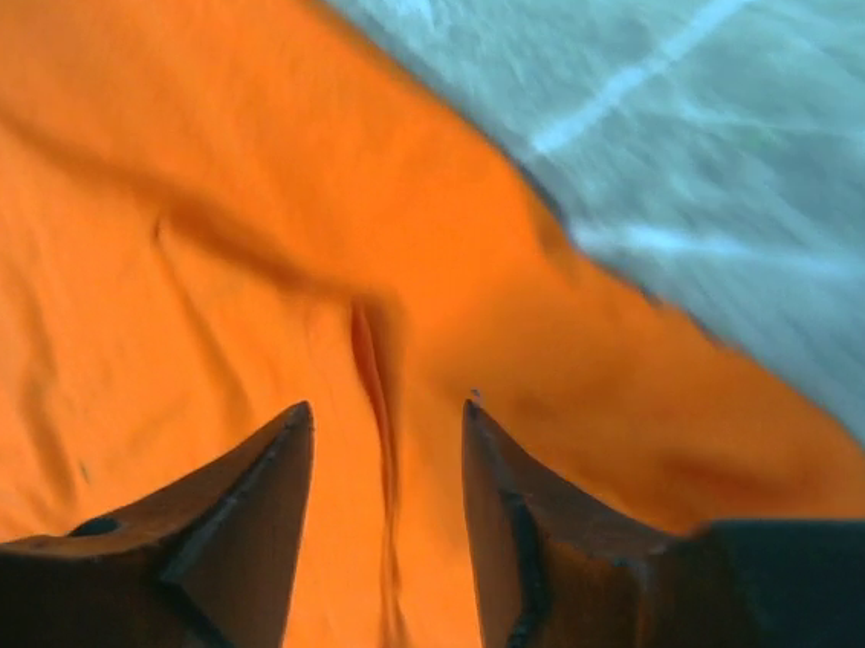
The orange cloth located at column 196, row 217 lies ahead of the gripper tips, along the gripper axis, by 7.2 centimetres.
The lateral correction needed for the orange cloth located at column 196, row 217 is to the left.
